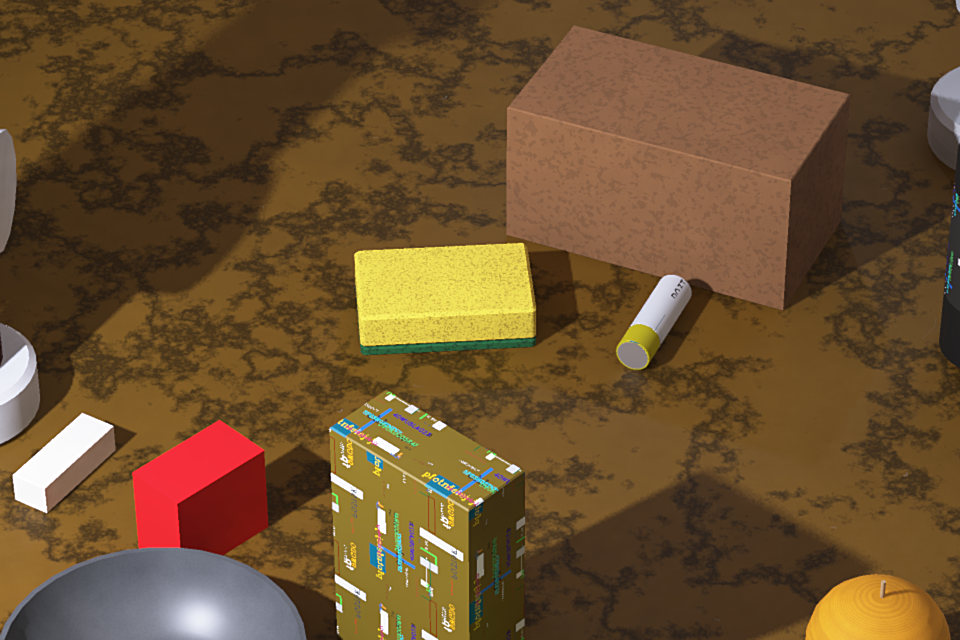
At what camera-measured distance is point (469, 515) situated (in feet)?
5.632

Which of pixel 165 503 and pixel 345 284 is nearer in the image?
pixel 165 503

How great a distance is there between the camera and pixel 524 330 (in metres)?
2.071

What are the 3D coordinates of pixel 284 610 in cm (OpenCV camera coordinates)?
(-10.2, 15.2, 183.9)

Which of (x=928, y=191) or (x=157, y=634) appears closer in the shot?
(x=157, y=634)

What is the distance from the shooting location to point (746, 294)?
211.1cm

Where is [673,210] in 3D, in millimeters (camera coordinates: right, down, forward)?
(116, -65, 2099)

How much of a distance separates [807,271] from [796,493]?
0.675 ft

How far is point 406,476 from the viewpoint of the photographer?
1738mm

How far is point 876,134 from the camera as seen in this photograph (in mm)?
2253

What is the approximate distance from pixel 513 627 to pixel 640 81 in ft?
1.504

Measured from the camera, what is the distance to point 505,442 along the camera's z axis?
2.011 m

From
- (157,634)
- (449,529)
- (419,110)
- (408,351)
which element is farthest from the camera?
(419,110)

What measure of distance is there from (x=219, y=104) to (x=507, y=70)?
19.1 centimetres

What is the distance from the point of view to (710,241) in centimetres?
210.0

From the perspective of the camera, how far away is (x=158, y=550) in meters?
1.870

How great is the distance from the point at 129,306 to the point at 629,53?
0.343m
